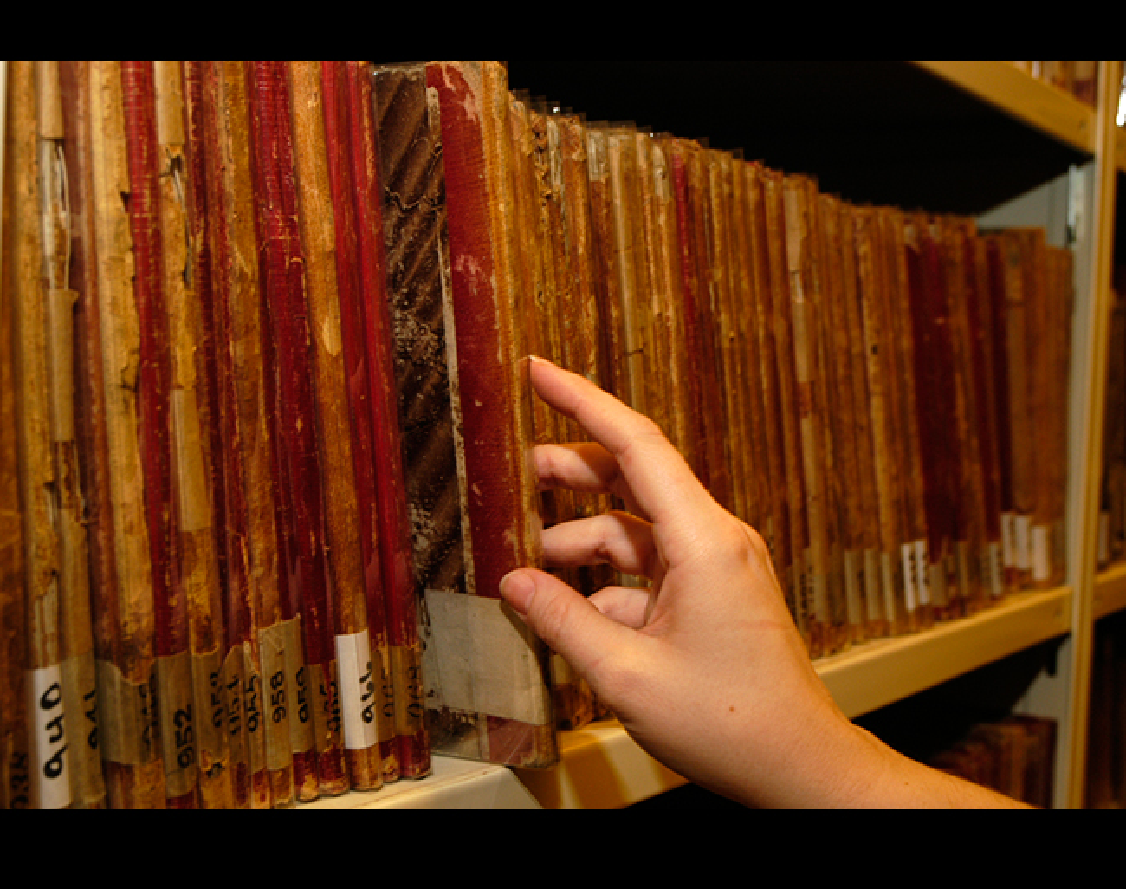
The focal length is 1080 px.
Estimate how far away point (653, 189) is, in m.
0.578
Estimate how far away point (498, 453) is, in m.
0.475
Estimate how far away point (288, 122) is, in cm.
46.1
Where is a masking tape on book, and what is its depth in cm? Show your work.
Location: (482, 661)
Edges: (427, 591), (541, 725)
Size in pixels = √((541 − 427)² + (725 − 591)²) = 176 px
Real size ≈ 7.9 cm
Distance from the camera = focal length × real size ÷ size in pixels = 1080 × 7.9 ÷ 176 = 48.5 cm
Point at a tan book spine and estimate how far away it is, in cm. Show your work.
Location: (122, 472)
Edges: (106, 61), (137, 804)
Size in pixels = √((137 − 106)² + (804 − 61)²) = 744 px
Real size ≈ 28.8 cm
Distance from the camera = focal length × real size ÷ size in pixels = 1080 × 28.8 ÷ 744 = 41.8 cm
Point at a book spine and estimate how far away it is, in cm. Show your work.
Location: (35, 442)
Edges: (25, 63), (51, 806)
Size in pixels = √((51 − 25)² + (806 − 63)²) = 743 px
Real size ≈ 27.7 cm
Distance from the camera = focal length × real size ÷ size in pixels = 1080 × 27.7 ÷ 743 = 40.3 cm
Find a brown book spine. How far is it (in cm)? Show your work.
Location: (158, 435)
Edges: (137, 61), (179, 804)
Size in pixels = √((179 − 137)² + (804 − 61)²) = 744 px
Real size ≈ 29.2 cm
Distance from the camera = focal length × real size ÷ size in pixels = 1080 × 29.2 ÷ 744 = 42.4 cm
